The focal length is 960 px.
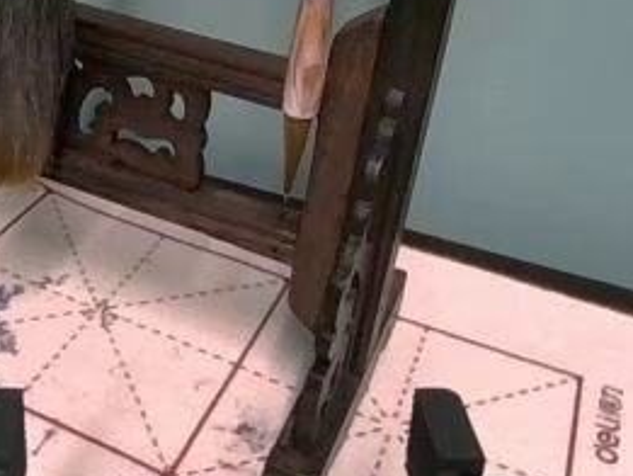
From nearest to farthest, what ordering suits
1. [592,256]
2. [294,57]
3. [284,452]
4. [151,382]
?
[294,57] < [284,452] < [151,382] < [592,256]

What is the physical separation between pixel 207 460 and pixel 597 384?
0.13m

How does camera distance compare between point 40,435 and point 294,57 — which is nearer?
point 294,57

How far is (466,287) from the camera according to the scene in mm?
358

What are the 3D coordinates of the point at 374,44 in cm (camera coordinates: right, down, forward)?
(1.4, -4.6, 22.7)

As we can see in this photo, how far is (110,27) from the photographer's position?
0.25 metres

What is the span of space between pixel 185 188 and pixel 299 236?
0.04m

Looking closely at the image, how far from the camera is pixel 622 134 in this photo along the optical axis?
356mm

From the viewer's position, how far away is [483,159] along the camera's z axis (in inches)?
14.68

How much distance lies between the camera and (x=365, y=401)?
0.30 meters

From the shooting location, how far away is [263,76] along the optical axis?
0.24 m

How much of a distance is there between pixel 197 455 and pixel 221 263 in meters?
0.09

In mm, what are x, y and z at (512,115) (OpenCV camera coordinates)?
(71, -46, 362)

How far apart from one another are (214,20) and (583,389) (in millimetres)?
187

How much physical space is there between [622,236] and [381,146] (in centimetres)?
17.5

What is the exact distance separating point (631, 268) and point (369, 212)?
0.18 metres

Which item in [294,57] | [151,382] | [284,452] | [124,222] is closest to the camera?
[294,57]

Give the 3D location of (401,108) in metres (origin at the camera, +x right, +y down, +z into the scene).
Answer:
(0.020, -0.031, 0.230)

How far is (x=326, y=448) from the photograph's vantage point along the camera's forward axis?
0.26 metres

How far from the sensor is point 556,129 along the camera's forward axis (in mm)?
361

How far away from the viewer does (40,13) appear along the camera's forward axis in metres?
0.23

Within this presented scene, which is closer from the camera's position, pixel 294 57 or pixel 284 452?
pixel 294 57

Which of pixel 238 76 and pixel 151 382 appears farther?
pixel 151 382
